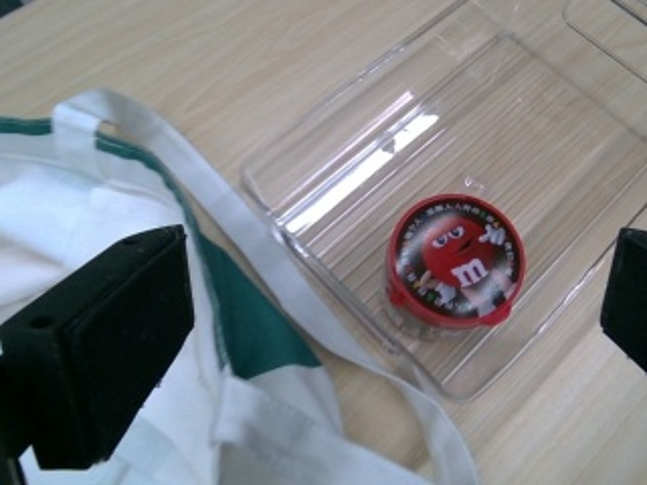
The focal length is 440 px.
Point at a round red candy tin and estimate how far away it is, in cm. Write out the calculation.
Location: (455, 251)
Opposite edges: (387, 261), (524, 261)
Size in pixels = 524 - 387 = 137 px
True size ≈ 6.4 cm
Depth = focal length * true size / size in pixels = 440 * 6.4 / 137 = 20.6 cm
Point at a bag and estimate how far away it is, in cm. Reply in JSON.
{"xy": [51, 188], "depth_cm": 24.9}
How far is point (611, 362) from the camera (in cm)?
27.1
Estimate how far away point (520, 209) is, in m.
0.302
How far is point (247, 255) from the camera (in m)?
0.282
